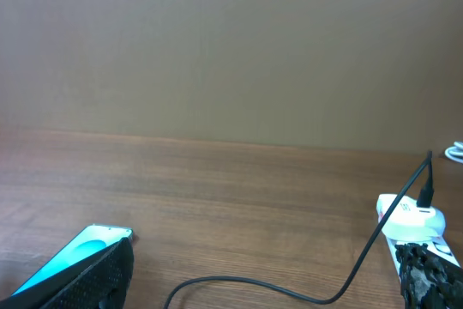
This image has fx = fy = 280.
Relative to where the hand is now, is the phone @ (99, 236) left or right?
Left
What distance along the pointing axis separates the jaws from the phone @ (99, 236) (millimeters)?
203 mm
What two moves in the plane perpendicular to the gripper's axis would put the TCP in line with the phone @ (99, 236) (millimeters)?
215 mm to the left, then 171 mm down
